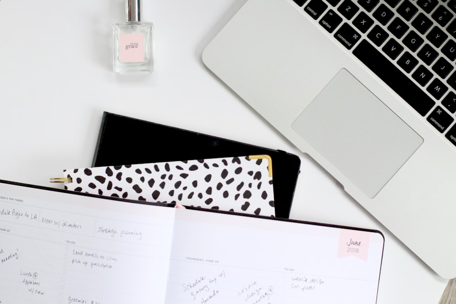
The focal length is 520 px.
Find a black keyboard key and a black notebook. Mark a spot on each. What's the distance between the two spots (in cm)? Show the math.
Black keyboard key: at (394, 77), depth ≈ 48.8 cm
Black notebook: at (187, 146), depth ≈ 51.2 cm
Offset in the image plane ≈ 20.6 cm
Depth offset = 51.2 − 48.8 = 2.4 cm
Total distance = √(offset in the image plane² + depth offset²) = √(20.6² + 2.4²) = 20.7 cm
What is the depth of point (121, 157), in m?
0.51
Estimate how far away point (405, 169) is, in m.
0.50
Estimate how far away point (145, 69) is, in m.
0.52
